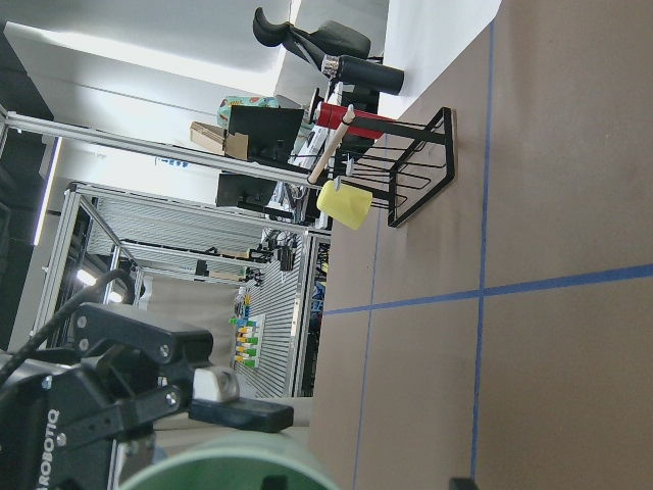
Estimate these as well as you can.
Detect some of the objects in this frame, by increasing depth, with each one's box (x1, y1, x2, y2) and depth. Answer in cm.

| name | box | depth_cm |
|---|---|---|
| wooden rolling pin | [307, 104, 355, 184] | 77.4 |
| yellow cup | [317, 181, 372, 230] | 83.3 |
| black wire dish rack | [310, 96, 455, 228] | 92.1 |
| red bottle | [314, 102, 394, 139] | 125.4 |
| black cylindrical bottle | [322, 55, 404, 95] | 128.9 |
| black office chair | [253, 7, 370, 69] | 266.4 |

